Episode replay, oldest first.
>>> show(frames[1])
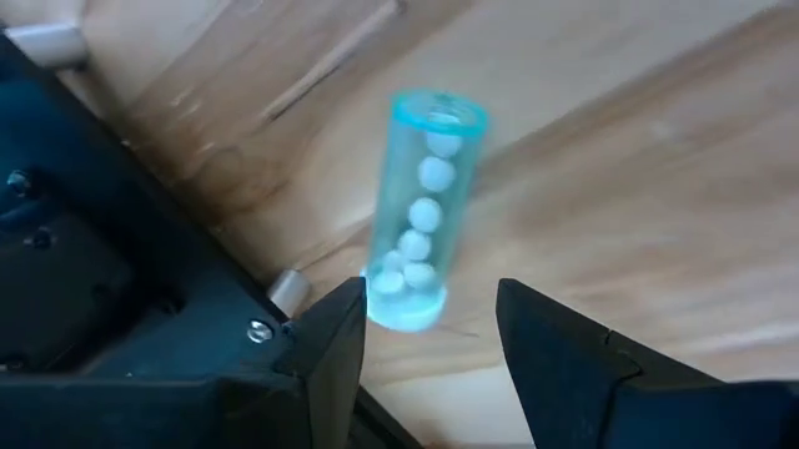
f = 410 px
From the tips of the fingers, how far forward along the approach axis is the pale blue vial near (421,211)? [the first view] 1.5 centimeters
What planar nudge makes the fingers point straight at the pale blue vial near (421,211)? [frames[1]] 0.5 centimeters left, 2.0 centimeters up
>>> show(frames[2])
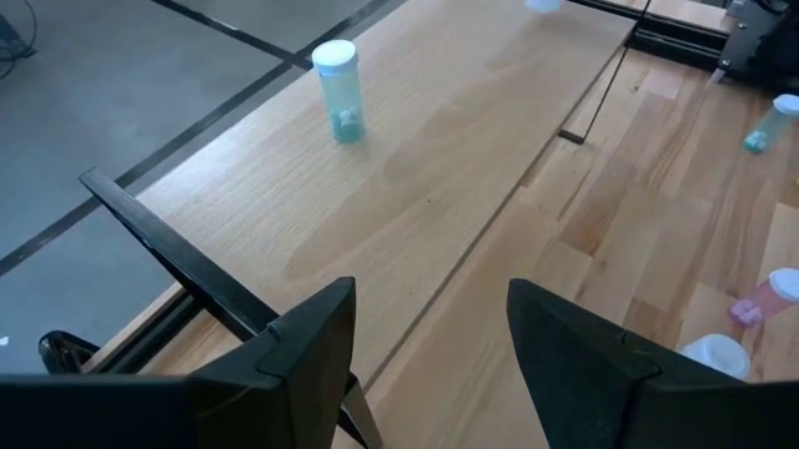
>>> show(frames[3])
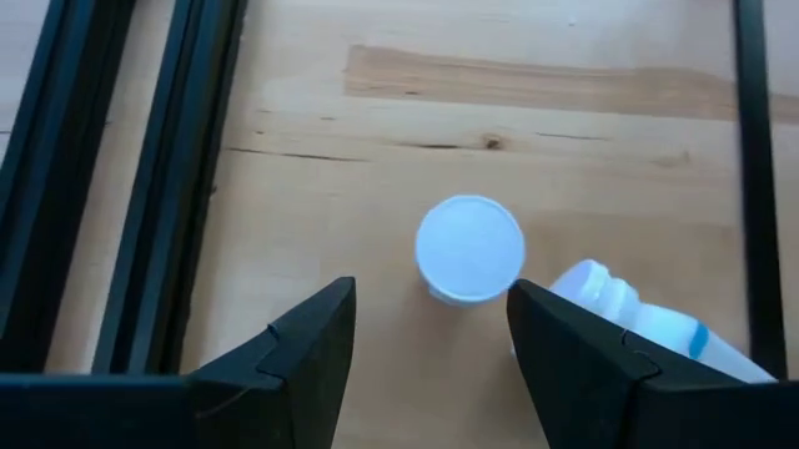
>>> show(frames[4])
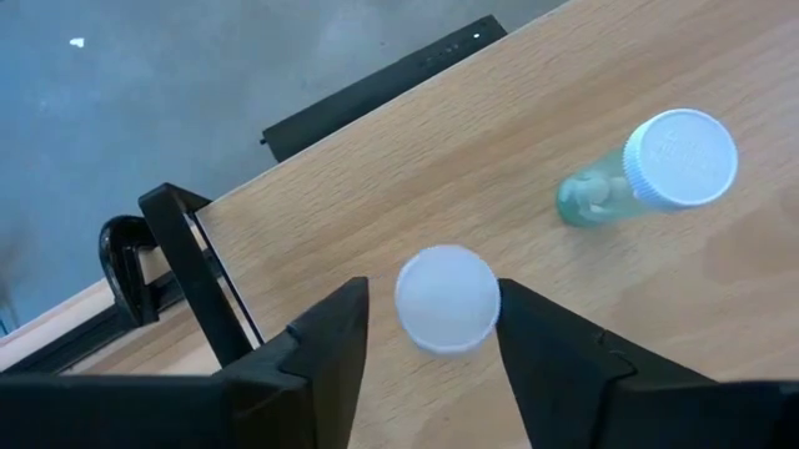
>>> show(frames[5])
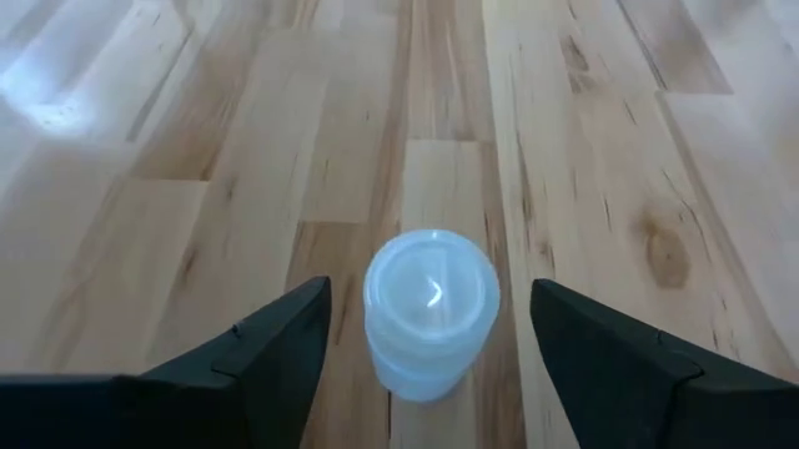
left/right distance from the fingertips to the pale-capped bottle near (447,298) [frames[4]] 0.1 centimeters right
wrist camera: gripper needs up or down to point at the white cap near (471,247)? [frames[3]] Up
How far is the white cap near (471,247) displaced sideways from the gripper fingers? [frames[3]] 0.6 centimeters right
